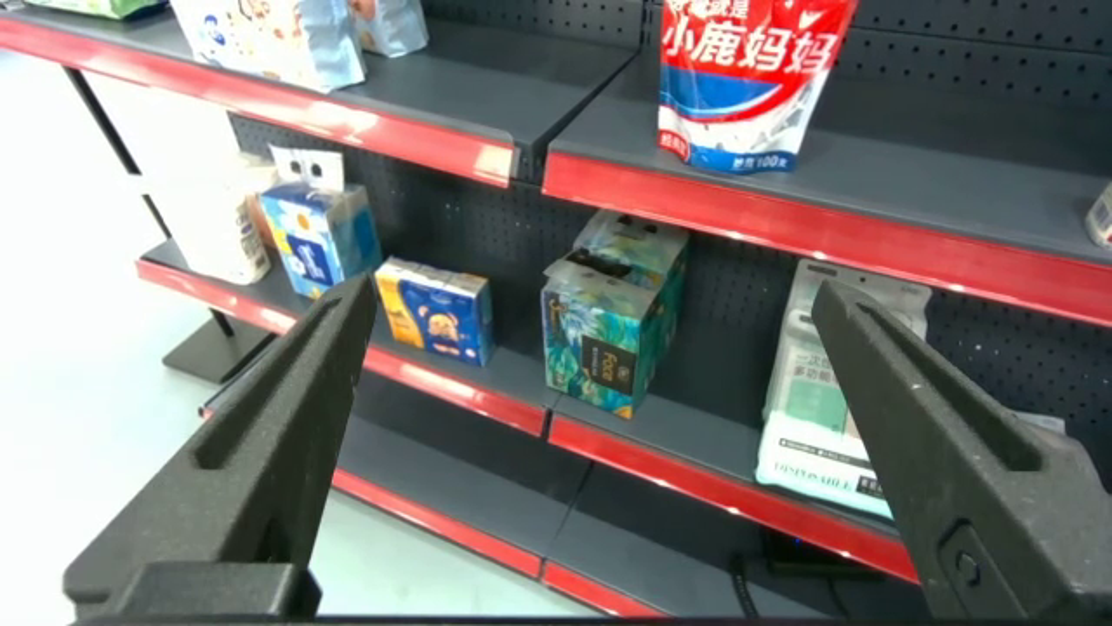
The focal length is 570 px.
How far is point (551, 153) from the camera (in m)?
0.518
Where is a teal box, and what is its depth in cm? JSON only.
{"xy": [318, 219], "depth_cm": 80.7}
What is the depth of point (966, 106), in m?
0.584
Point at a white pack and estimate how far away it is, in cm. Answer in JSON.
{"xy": [812, 461], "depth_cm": 67.7}
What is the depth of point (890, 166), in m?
0.490
